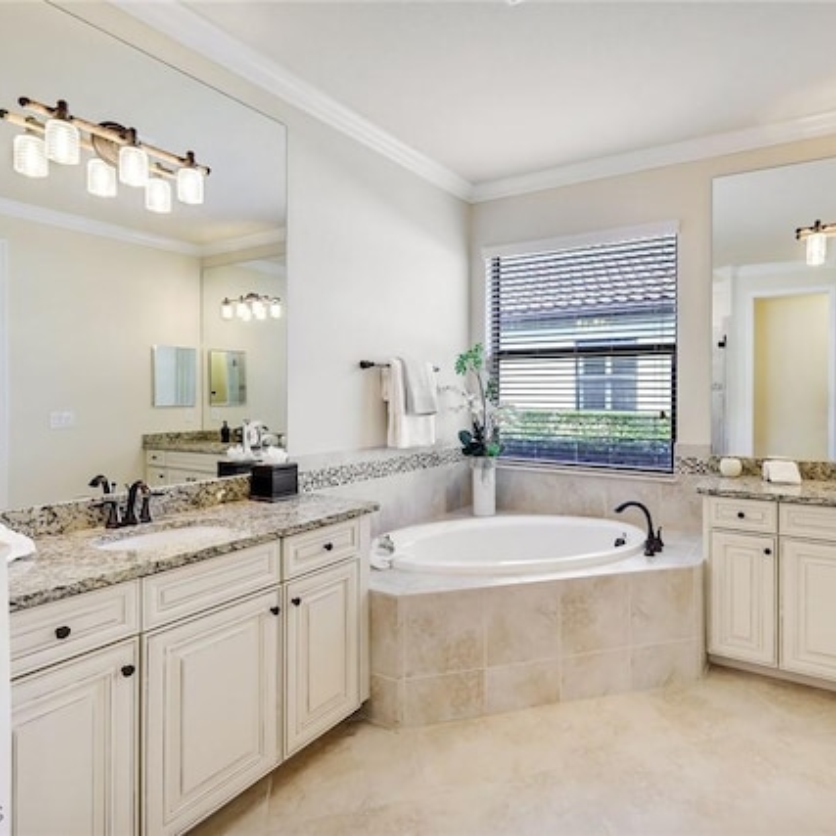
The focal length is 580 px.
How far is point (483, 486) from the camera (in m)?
3.631
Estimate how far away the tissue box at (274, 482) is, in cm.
238.7
